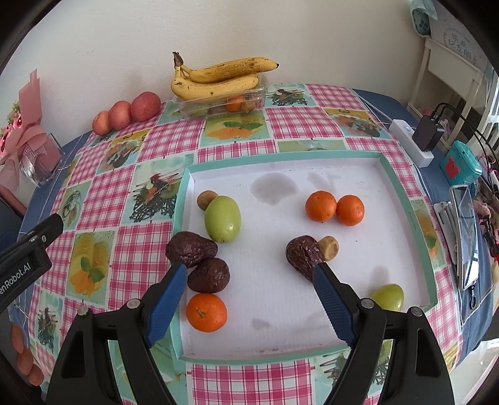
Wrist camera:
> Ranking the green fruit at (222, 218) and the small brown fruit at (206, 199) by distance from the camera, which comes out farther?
The small brown fruit is the more distant one.
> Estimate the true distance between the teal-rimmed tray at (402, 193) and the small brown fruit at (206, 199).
About 10.1 inches, straight-line.
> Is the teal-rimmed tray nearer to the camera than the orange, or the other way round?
The orange sits closer.
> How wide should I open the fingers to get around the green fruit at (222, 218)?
About 1.5 inches.
